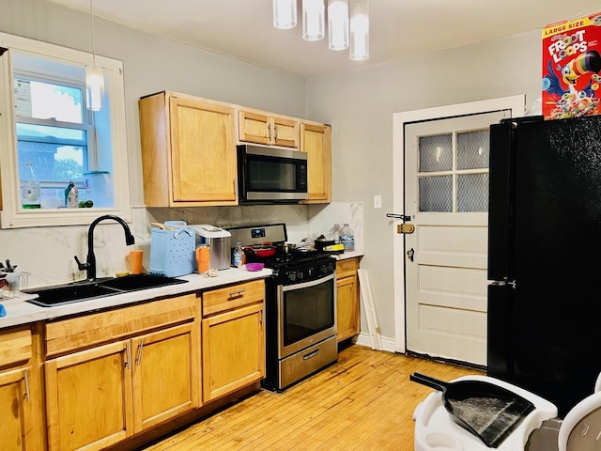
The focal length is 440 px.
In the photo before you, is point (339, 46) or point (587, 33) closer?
point (587, 33)

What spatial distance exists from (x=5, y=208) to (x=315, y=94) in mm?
2868

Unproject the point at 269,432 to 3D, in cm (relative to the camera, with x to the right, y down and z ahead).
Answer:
(-19, 122, 262)

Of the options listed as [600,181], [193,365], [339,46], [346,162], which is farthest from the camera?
[346,162]

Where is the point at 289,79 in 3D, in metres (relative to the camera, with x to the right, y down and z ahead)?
(-0.10, -1.38, 4.21)

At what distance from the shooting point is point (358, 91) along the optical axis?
404cm

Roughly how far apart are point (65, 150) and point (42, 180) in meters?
0.26

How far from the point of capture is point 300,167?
12.3ft

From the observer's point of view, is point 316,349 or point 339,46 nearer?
point 339,46

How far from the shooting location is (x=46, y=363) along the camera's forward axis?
202cm

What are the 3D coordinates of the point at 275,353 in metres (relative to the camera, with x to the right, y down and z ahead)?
(-0.17, 0.90, 3.12)

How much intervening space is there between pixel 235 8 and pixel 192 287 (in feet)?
5.54

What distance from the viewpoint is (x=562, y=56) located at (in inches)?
61.7

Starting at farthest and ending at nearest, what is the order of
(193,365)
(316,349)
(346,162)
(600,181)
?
(346,162) → (316,349) → (193,365) → (600,181)

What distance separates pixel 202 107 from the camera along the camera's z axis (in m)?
3.00

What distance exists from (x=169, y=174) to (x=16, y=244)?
93cm

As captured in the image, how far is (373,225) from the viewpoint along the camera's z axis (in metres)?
3.98

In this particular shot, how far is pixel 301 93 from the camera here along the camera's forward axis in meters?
4.38

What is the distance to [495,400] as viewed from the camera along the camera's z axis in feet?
4.60

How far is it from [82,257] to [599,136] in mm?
2667

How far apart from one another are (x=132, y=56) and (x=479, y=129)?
2.54 metres

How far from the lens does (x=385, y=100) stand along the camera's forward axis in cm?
387

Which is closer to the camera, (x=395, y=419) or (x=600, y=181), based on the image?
(x=600, y=181)
